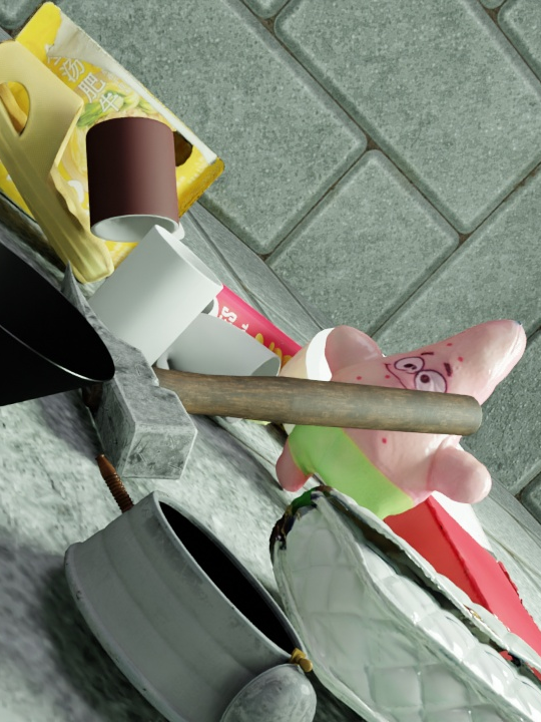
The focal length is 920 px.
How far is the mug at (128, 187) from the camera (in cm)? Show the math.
Endpoints: (133, 116), (133, 243)
Physical span ≈ 10.6 cm
Span in the image = 243 - 116 = 127 px
Depth = focal length · physical span / span in the image = 920 · 10.6 / 127 = 76.8 cm
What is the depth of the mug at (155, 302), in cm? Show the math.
Endpoints: (192, 252), (115, 337)
Physical span ≈ 9.4 cm
Span in the image = √((192 - 115)² + (337 - 252)²) = 115 px
Depth = focal length · physical span / span in the image = 920 · 9.4 / 115 = 75.2 cm
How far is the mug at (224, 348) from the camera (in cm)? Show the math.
Endpoints: (170, 346), (281, 363)
Physical span ≈ 9.6 cm
Span in the image = √((281 - 170)² + (363 - 346)²) = 112 px
Depth = focal length · physical span / span in the image = 920 · 9.6 / 112 = 78.9 cm
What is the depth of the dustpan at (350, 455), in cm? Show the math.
Endpoints: (315, 333), (473, 534)
Physical span ≈ 26.7 cm
Span in the image = √((473 - 315)² + (534 - 333)²) = 256 px
Depth = focal length · physical span / span in the image = 920 · 26.7 / 256 = 96.0 cm
